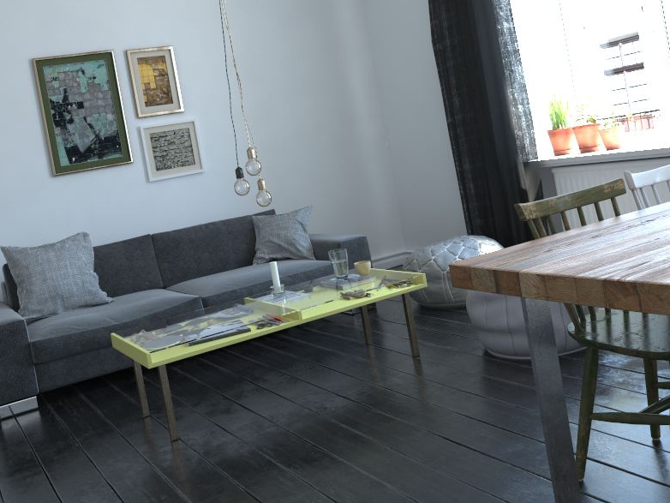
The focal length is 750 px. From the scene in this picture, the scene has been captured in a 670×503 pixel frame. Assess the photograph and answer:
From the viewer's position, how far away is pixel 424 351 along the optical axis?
12.6 ft

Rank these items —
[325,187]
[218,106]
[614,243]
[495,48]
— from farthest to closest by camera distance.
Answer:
[325,187] → [218,106] → [495,48] → [614,243]

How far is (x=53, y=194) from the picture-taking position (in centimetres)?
505

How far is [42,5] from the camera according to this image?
4953 mm

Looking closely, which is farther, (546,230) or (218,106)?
(218,106)

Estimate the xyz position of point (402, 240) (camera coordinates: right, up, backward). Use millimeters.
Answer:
(572, 100, -6497)

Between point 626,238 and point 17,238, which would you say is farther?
point 17,238

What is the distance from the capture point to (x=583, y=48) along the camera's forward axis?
16.5 ft

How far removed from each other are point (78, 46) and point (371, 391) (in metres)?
3.28

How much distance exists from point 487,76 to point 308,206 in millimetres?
1500

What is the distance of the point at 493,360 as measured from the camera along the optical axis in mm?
3549

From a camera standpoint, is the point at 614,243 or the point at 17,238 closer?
the point at 614,243

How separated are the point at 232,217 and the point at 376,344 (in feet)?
6.66

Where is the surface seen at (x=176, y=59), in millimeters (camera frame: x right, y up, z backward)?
(-1172, 1419, -5443)

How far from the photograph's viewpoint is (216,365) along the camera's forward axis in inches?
168

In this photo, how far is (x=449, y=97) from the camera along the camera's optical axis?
5.37 metres

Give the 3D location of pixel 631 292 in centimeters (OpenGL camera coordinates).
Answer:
(59, -8, -155)

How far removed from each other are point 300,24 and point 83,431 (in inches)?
146

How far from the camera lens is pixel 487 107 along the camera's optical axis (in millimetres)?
5068

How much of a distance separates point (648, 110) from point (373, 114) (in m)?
2.29

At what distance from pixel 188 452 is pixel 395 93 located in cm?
388

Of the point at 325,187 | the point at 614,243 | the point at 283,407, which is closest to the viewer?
the point at 614,243

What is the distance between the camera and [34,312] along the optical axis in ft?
14.3
